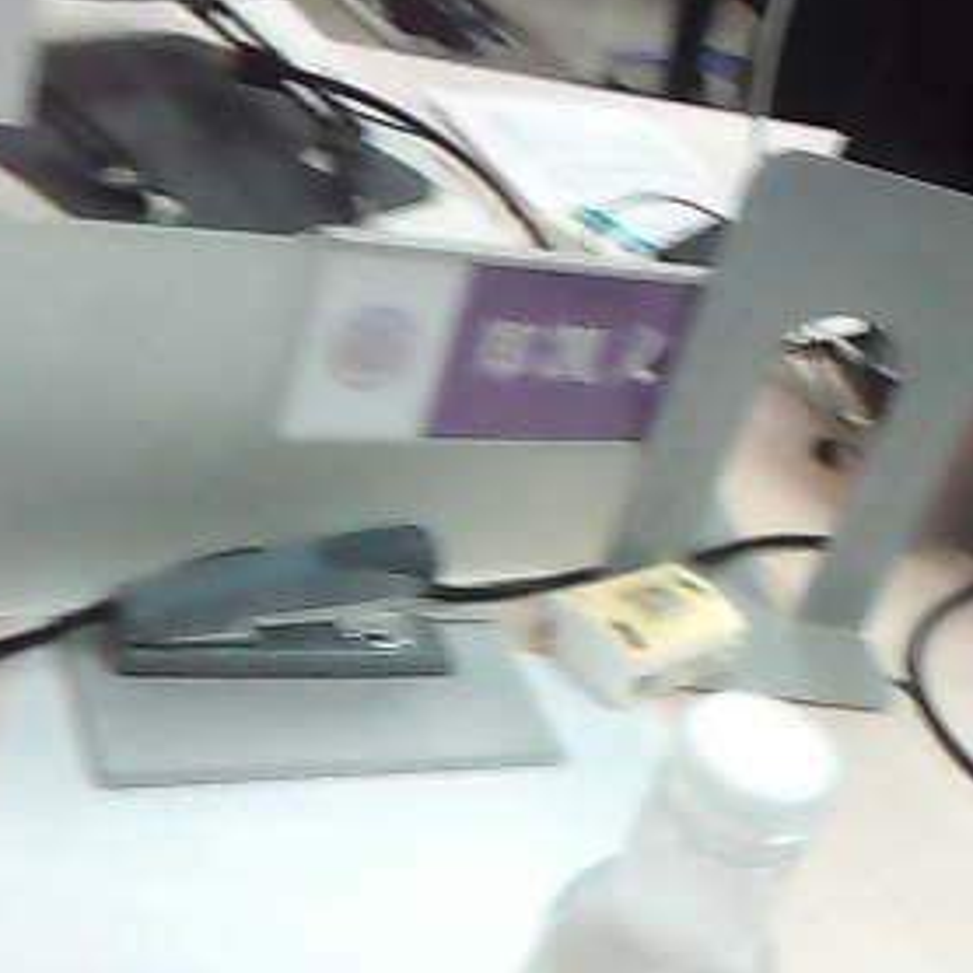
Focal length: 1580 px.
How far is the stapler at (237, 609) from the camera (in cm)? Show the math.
Physical size ≈ 11.3 cm
Endpoints: (115, 616), (415, 600)
Size in pixels = √((415 - 115)² + (616 - 600)²) = 300 px
Depth = focal length · physical size / size in pixels = 1580 · 11.3 / 300 = 59.5 cm
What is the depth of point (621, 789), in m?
0.653
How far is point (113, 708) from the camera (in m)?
0.576
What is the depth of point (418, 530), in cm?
63.2
